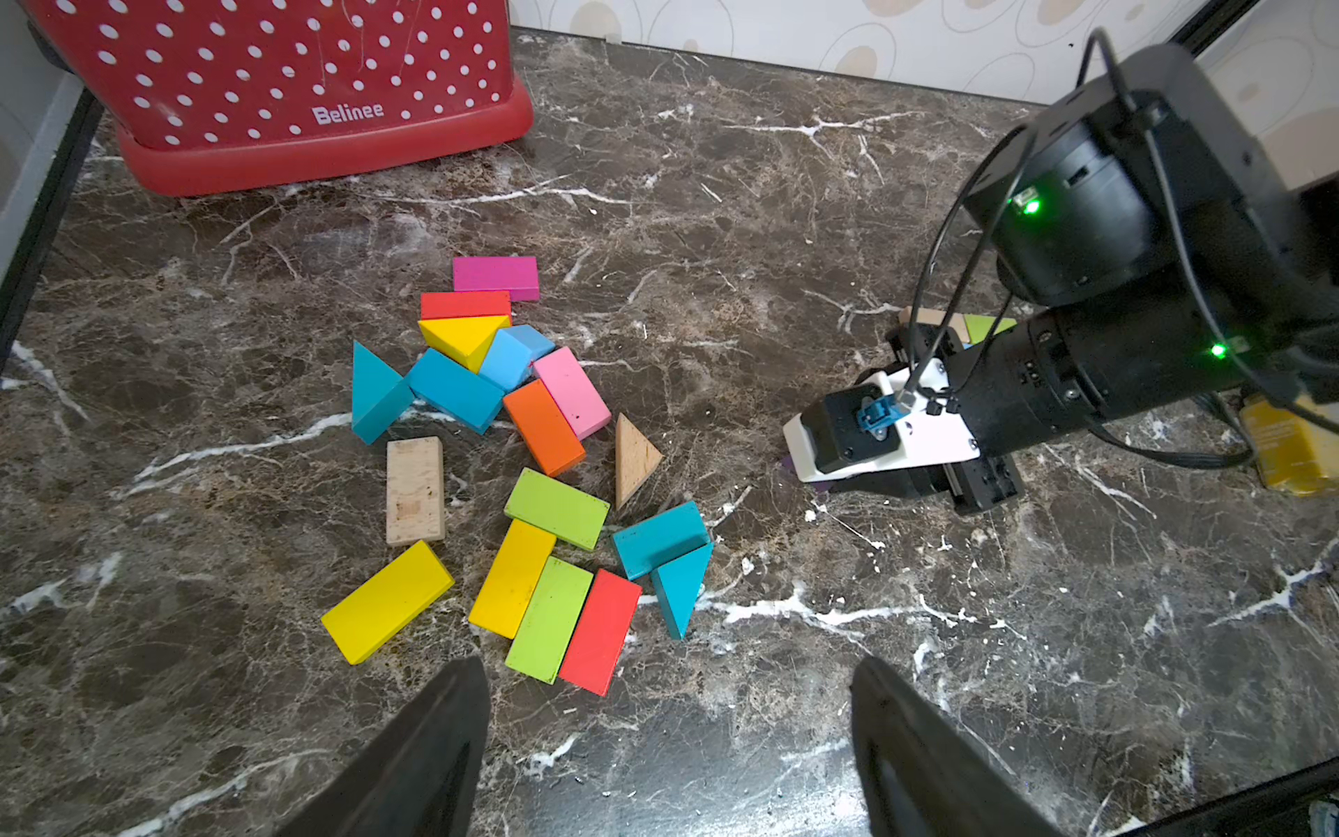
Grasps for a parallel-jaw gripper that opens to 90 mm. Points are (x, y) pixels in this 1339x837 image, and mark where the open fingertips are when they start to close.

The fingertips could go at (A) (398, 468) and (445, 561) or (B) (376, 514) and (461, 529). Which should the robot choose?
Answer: B

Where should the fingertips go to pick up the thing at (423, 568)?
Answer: [[370, 536], [467, 550]]

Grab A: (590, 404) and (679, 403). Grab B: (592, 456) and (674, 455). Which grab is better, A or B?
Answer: B

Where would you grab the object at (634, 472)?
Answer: [[599, 467], [669, 467]]

